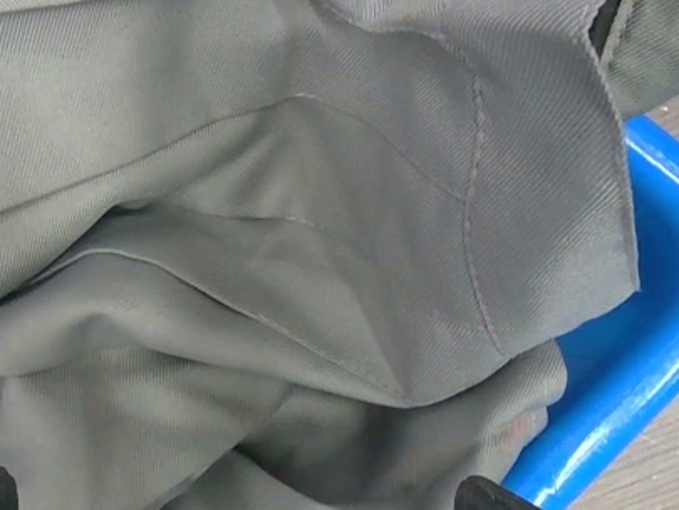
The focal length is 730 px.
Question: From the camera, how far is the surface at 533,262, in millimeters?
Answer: About 179mm from the camera.

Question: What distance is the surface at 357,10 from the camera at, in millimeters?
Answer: Looks like 200mm.

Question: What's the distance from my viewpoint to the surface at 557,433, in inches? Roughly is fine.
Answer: 10in.

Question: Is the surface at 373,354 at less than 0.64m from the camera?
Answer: yes

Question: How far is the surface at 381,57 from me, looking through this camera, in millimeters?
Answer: 215mm from the camera.

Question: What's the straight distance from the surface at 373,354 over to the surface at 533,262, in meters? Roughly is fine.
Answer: Looks like 0.09m.

